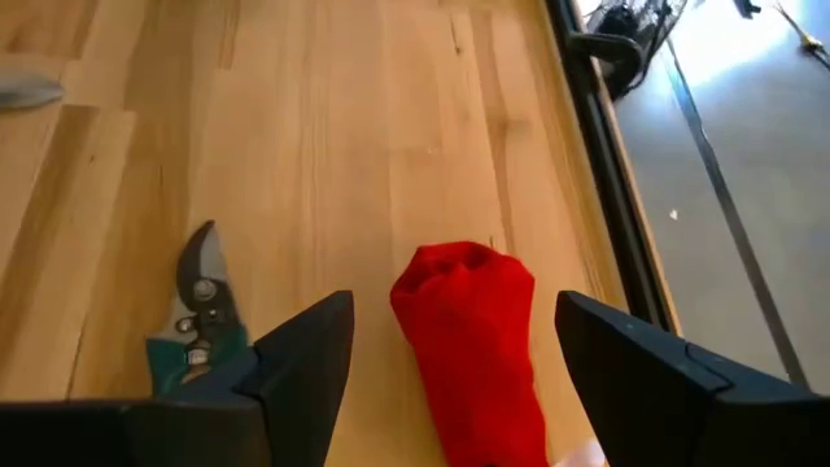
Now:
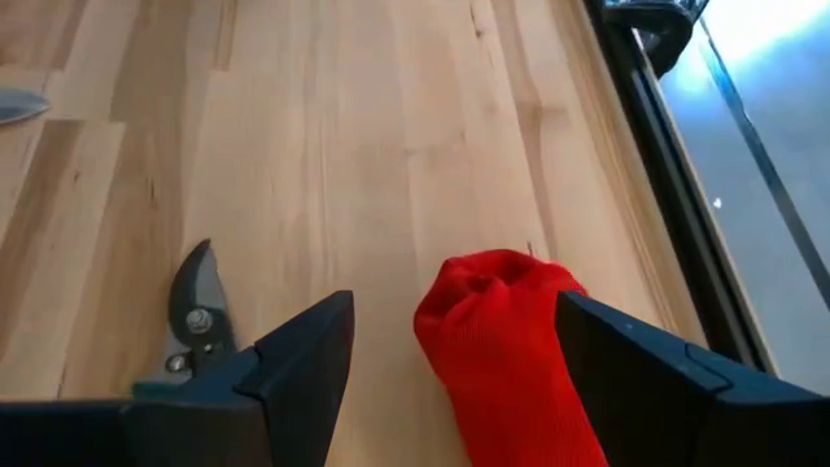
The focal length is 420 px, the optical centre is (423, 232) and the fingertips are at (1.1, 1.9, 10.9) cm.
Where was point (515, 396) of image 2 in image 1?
[470, 357]
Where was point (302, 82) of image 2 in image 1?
[298, 84]
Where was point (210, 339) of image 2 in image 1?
[214, 305]
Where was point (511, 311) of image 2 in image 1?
[471, 290]
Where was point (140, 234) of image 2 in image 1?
[151, 211]
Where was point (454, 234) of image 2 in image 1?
[426, 224]
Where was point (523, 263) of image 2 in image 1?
[484, 254]
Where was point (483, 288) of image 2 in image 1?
[448, 270]
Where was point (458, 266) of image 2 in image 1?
[429, 253]
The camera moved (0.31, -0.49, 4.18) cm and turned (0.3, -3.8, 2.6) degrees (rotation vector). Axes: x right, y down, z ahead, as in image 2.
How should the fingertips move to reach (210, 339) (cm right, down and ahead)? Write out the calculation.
Same point in image 1: (214, 305)
Lens distortion: small
Without the rotation = (214, 305) rotated by (-0.3, 3.8, -2.6) degrees = (251, 314)
Shift in x = 251 - 210 = 41 px
Pixels from centre = 251 - 423 = -172 px
Depth = (focal length · move right - pixels from centre · move ahead) / shift = (420 · 0.31 - (-172) · 4.18) / 41 = (130.2 - (-718.96)) / 41 = 849.16 / 41 = 20.7 cm
Right of the camera = (x - centre x) · depth / focal length = (210 - 423) · 20.7 / 420 = -10.5 cm
Down from the camera = (y - centre y) · depth / focal length = (339 - 232) · 20.7 / 420 = 5.3 cm
Offset = (right, down, depth) - fingertips = (-10.5, 5.3, 20.7) - (1.1, 1.9, 10.9) = (-11.6, 3.4, 9.8) cm
Would closing now pinch that exact spot? no
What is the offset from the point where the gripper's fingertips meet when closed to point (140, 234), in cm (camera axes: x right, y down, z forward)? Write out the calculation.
Same point in image 1: (151, 211)
Lens distortion: small
Without the rotation = (151, 211) rotated by (-0.3, 3.8, -2.6) degrees = (188, 225)
Shift in x = 188 - 140 = 48 px
Pixels from centre = 188 - 423 = -235 px
Depth = (focal length · move right - pixels from centre · move ahead) / shift = (420 · 0.31 - (-235) · 4.18) / 48 = (130.2 - (-982.3)) / 48 = 1112.5 / 48 = 23.2 cm
Right of the camera = (x - centre x) · depth / focal length = (140 - 423) · 23.2 / 420 = -15.6 cm
Down from the camera = (y - centre y) · depth / focal length = (234 - 232) · 23.2 / 420 = 0.1 cm
Offset = (right, down, depth) - fingertips = (-15.6, 0.1, 23.2) - (1.1, 1.9, 10.9) = (-16.7, -1.8, 12.3) cm
Would closing now pinch that exact spot? no
